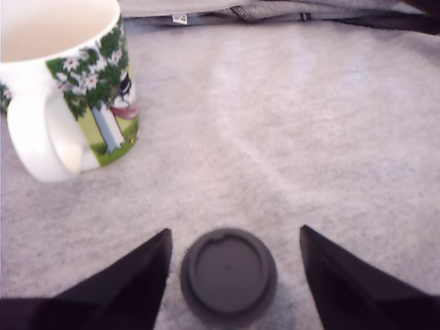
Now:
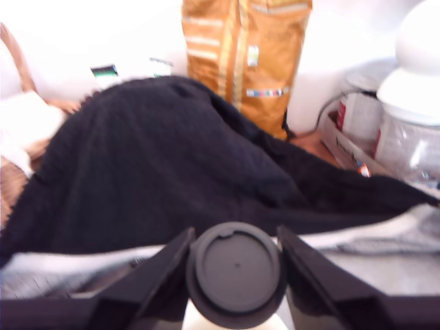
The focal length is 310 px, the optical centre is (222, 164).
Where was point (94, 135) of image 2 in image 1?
out of view
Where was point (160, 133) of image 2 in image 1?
out of view
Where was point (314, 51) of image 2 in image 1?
out of view
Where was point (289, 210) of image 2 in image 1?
out of view
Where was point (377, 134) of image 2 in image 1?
out of view
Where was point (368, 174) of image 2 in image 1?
out of view
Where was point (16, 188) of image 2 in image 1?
out of view
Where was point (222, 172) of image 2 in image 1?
out of view
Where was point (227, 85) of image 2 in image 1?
out of view
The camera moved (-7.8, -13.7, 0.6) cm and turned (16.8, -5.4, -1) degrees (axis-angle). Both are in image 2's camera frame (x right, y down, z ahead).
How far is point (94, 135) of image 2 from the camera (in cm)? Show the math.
Same point in image 1: out of view, so can't triangulate
Estimated depth: about 25.9 cm
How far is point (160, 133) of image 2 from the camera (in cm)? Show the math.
Same point in image 1: out of view, so can't triangulate
Estimated depth: about 27.4 cm
